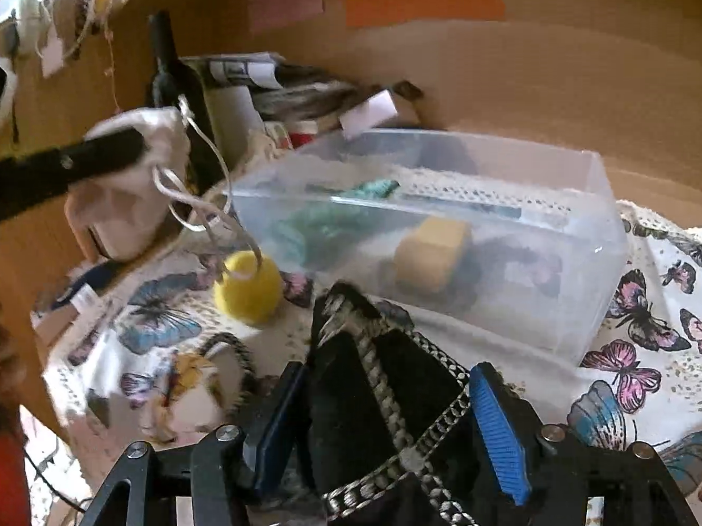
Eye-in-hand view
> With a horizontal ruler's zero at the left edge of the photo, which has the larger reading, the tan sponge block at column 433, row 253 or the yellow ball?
The tan sponge block
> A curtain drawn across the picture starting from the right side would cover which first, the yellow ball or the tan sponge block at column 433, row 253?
The tan sponge block
